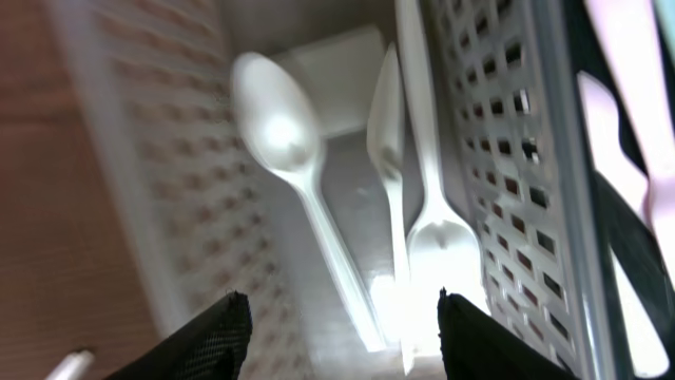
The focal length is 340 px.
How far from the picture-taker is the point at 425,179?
176 mm

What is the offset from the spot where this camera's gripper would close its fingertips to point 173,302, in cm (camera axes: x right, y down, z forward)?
(-5.3, 0.2, 1.5)

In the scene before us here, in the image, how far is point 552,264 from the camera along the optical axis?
0.099m

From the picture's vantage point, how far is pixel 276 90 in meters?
0.175

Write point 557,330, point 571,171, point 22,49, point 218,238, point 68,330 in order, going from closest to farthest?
point 571,171 → point 557,330 → point 218,238 → point 22,49 → point 68,330

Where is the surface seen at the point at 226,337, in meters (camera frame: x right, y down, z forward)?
(-0.027, 0.035, 0.082)

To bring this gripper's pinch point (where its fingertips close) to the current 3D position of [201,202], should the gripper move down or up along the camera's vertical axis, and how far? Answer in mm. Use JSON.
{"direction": "up", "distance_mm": 29}

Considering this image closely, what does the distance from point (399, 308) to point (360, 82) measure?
4.84 inches

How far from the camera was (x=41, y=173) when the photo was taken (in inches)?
8.17

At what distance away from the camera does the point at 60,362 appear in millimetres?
230

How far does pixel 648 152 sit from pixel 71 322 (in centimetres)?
33.9

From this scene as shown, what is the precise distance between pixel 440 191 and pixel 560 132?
3.69 inches

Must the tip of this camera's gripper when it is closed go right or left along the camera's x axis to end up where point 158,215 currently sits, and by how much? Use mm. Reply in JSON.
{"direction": "left", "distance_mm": 57}

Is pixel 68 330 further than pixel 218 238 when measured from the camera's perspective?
Yes

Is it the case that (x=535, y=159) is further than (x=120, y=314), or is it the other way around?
(x=120, y=314)

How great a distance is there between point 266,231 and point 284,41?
0.319 ft

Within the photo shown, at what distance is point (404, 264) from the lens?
0.607 feet

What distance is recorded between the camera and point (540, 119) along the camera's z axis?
0.087 m

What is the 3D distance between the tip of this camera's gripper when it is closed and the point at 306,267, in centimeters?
9.9

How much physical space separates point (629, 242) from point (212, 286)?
0.615 feet

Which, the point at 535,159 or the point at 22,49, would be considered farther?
the point at 22,49

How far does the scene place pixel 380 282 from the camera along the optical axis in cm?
18.9

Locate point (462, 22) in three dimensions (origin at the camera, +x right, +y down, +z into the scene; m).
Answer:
(0.046, -0.063, 0.127)

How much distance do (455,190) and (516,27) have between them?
0.098 meters

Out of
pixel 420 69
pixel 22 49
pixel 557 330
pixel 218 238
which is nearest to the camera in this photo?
pixel 557 330

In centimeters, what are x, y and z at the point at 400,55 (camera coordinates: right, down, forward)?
(2.9, -6.6, 16.7)

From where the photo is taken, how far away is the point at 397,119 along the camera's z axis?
173mm
